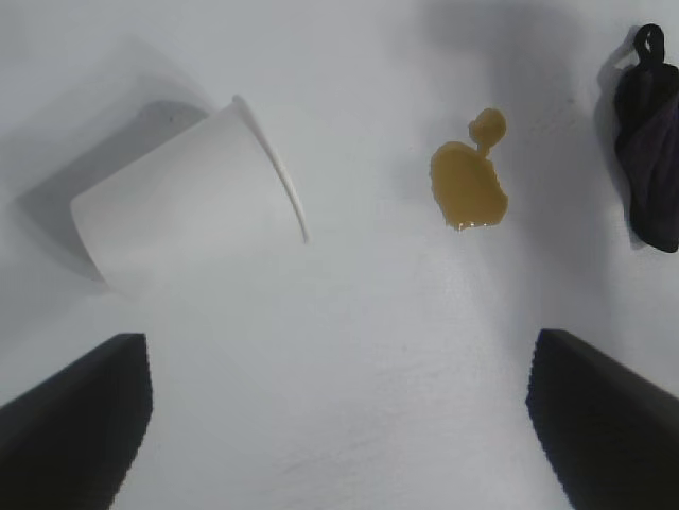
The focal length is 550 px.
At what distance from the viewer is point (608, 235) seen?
1.018 feet

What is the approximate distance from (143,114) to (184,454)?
0.509 feet

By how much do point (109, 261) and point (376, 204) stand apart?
12.9 centimetres

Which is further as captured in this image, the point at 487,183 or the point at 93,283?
the point at 487,183

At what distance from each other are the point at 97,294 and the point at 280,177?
0.102 m

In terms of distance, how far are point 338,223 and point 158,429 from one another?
0.415 feet

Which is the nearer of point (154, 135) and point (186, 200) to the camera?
point (186, 200)

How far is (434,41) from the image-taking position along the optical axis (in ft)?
0.925

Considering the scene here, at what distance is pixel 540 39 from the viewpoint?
0.969 feet

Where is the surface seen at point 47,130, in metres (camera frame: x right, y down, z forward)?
(-0.127, -0.047, 0.234)

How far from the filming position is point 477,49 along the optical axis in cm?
28.7

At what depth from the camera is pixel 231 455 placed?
25.9 centimetres

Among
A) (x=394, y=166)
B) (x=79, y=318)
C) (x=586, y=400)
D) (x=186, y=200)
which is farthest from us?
(x=394, y=166)

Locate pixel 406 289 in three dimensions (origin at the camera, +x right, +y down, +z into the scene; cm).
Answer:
(3.1, 2.5, 28.3)

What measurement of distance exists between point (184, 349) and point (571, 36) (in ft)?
0.846

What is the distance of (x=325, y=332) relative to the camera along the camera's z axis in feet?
0.891

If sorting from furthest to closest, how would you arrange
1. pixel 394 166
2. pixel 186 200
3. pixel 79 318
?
pixel 394 166 → pixel 79 318 → pixel 186 200

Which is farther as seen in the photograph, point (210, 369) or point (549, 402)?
point (210, 369)

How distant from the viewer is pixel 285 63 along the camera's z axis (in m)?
0.264

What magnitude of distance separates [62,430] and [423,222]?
8.57 inches

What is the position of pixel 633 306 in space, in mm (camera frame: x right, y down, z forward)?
(165, 38, 317)

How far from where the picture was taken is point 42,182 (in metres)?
0.234

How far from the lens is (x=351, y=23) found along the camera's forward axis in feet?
0.891
